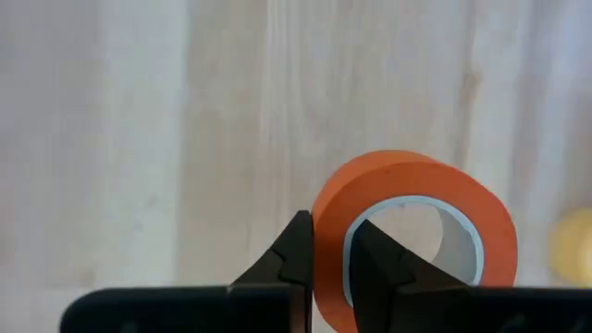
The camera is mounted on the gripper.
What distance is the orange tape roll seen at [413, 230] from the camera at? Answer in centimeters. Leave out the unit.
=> 20.7
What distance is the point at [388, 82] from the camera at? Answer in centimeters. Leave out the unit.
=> 19.6
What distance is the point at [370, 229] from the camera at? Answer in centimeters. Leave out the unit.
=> 8.8
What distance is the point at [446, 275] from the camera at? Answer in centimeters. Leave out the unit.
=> 6.2
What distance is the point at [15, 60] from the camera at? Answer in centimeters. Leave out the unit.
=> 16.5
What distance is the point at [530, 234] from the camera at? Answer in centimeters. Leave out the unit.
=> 22.1
